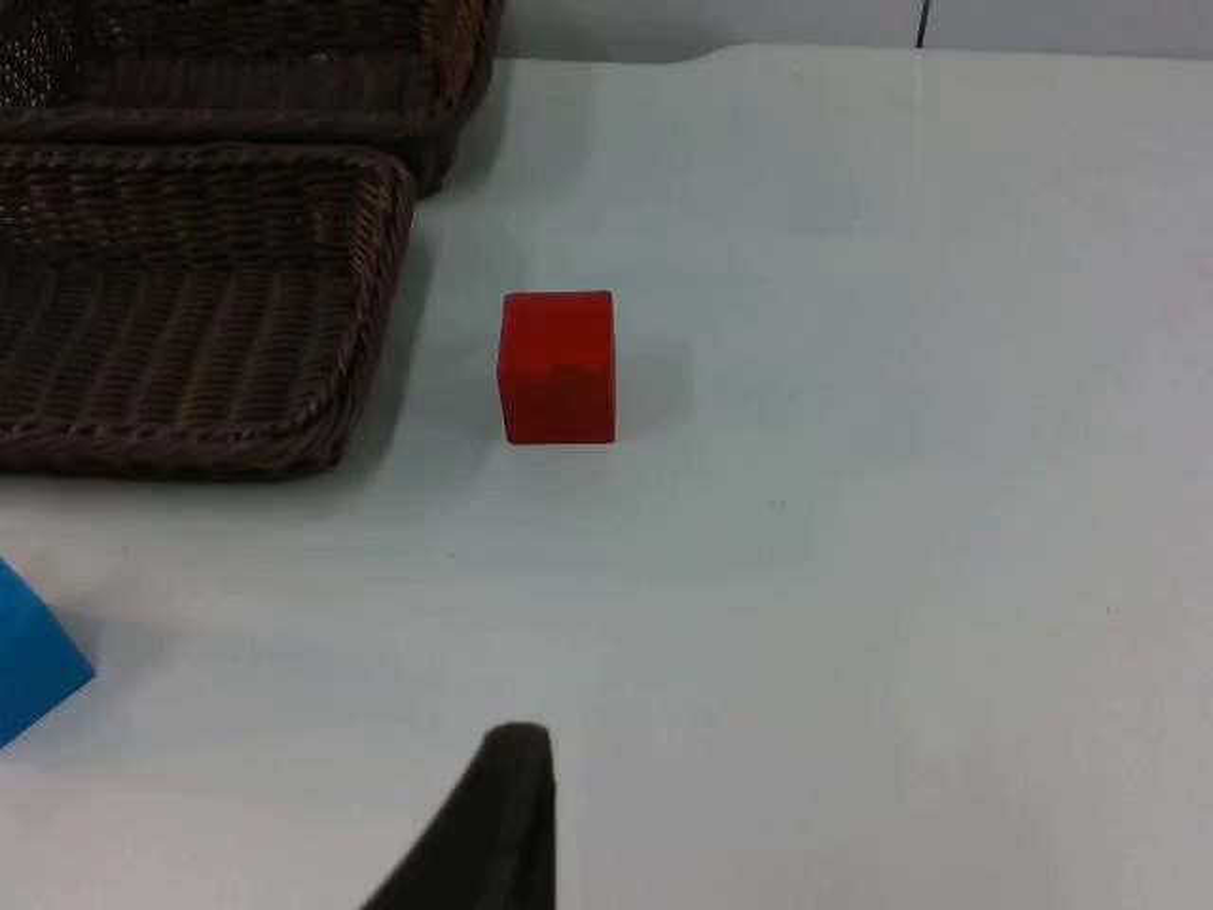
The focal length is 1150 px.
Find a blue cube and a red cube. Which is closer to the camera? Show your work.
Blue cube: at (44, 668), depth ≈ 43.0 cm
Red cube: at (558, 336), depth ≈ 49.3 cm
Compare the depths: 43.0 < 49.3
Answer: blue cube
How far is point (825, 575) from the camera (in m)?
0.469
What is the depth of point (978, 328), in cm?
55.8
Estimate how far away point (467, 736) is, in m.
0.428
